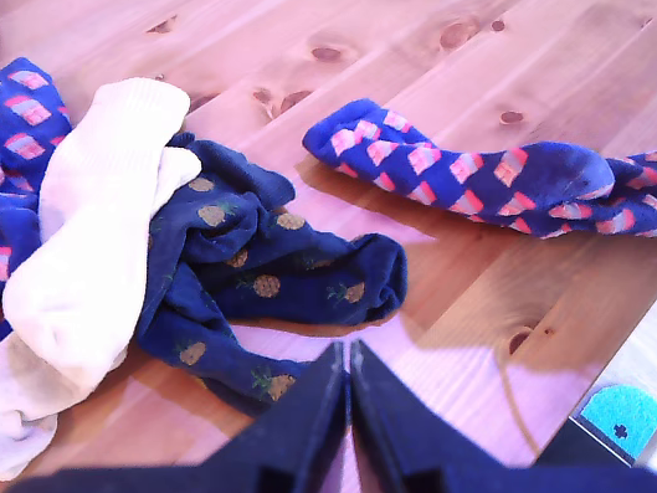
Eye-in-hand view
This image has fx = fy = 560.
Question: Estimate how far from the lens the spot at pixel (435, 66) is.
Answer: 44.6 centimeters

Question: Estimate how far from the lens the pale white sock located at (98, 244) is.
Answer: 29.4 centimeters

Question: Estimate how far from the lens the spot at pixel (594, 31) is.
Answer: 47.3 centimeters

